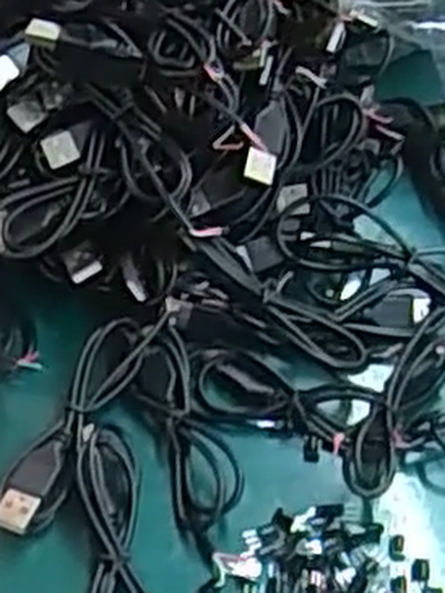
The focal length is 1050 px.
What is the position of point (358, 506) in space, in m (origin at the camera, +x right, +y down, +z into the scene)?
(0.047, 0.072, 0.372)

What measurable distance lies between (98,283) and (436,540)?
0.159 metres

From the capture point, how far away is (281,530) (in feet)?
1.199

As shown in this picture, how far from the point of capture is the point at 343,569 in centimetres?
35.7

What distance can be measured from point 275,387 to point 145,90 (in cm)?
12.1

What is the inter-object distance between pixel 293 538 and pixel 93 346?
9.9cm

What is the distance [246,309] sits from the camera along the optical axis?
0.405 meters

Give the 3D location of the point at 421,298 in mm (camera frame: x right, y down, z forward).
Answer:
(79, 0, 420)

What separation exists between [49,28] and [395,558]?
224mm

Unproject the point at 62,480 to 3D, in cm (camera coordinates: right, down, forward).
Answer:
(-5.4, 6.2, 36.3)

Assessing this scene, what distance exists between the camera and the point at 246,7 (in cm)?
39.9

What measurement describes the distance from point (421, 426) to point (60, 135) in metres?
0.174

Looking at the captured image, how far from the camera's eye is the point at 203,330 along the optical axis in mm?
415

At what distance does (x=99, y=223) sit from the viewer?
1.324 feet

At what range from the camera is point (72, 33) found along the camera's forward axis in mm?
386

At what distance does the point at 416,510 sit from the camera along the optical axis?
14.98 inches

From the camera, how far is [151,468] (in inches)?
15.17

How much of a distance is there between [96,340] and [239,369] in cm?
5.5
